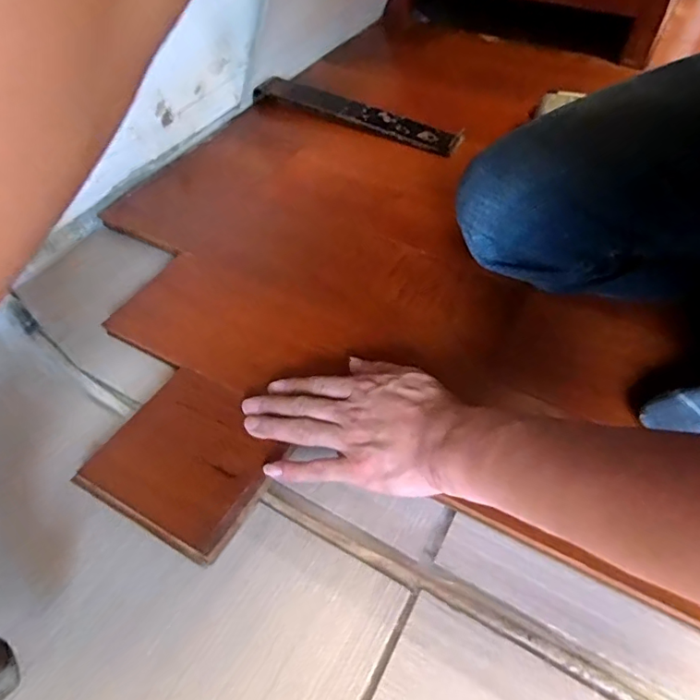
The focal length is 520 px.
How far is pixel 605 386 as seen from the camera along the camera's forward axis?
0.459 meters

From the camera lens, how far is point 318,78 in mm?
865

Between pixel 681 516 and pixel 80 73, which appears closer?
pixel 80 73

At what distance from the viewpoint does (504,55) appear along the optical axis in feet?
3.017

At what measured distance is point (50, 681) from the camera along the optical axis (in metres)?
0.338

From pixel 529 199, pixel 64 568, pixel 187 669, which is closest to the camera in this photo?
pixel 187 669

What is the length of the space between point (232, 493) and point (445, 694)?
198 mm

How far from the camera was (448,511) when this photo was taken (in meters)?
0.404

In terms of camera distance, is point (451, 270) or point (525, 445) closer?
point (525, 445)

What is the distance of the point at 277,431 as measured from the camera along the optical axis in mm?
415

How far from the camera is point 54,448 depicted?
43.3 cm

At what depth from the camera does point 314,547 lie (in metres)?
0.385

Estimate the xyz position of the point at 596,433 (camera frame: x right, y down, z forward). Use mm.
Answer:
(133, 45, 282)

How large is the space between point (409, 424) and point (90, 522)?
0.254 meters

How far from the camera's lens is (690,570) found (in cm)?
21.9

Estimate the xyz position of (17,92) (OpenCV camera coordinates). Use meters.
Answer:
(-0.091, -0.070, 0.142)

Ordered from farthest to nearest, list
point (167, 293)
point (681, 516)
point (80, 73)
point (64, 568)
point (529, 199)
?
point (167, 293)
point (529, 199)
point (64, 568)
point (681, 516)
point (80, 73)

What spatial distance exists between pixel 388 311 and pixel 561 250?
0.549 feet

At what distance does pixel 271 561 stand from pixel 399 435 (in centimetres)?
13.1

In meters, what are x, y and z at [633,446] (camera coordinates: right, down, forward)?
(0.142, 0.048, 0.260)

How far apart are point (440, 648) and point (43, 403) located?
0.371m

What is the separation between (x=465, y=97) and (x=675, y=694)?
820 millimetres

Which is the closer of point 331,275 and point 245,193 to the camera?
point 331,275
